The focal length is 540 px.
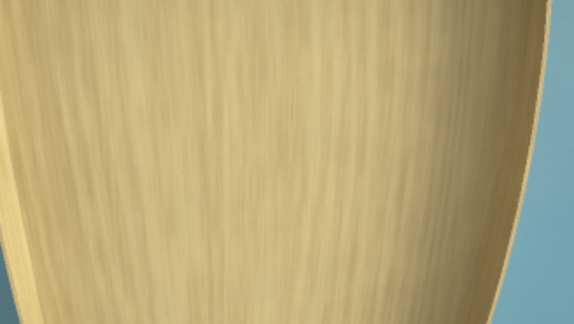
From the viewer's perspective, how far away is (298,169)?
23.3 centimetres

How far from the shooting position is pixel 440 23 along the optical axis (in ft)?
0.705

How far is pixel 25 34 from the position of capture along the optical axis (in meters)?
0.202

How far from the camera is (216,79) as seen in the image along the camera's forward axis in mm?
217

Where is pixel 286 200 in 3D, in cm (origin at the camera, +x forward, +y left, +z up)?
(23.8, 0.0, -1.7)

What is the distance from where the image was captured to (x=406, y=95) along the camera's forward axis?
0.225 metres

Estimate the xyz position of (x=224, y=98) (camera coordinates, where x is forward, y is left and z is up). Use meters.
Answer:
(0.220, 0.025, 0.026)

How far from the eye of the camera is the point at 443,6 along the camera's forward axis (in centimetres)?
21.2

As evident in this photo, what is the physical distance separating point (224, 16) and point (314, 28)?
36mm

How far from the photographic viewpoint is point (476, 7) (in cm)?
21.3

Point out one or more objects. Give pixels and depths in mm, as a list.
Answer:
- tray [256,133]: 226 mm

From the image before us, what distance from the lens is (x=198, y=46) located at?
0.693 ft
